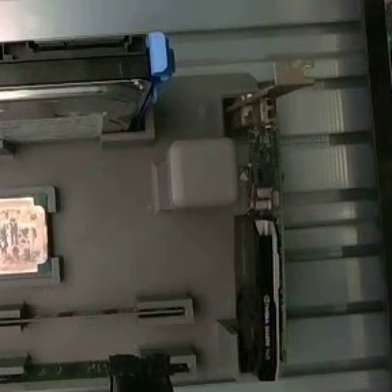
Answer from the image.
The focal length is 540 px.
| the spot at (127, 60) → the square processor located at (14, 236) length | 16.9 centimeters |
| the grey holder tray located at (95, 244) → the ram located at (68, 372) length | 8.7 centimeters |
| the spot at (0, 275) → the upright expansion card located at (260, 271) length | 16.5 centimeters |
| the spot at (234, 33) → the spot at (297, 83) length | 14.1 centimeters |
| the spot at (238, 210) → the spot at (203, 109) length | 7.3 centimeters |
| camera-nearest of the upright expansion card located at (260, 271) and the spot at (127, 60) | The spot at (127, 60) |
